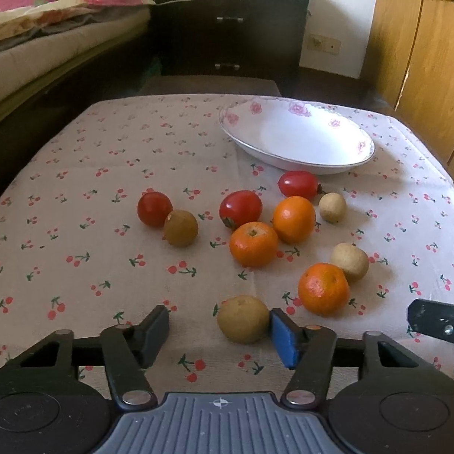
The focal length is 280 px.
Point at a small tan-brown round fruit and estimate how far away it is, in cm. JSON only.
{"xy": [242, 317], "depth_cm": 14.9}
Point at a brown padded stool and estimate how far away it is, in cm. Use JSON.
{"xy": [160, 84], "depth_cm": 48.9}
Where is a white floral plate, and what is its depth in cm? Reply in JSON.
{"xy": [284, 133], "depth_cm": 32.8}
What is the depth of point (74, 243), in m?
0.202
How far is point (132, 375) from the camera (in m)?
0.070
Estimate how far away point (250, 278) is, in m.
0.193
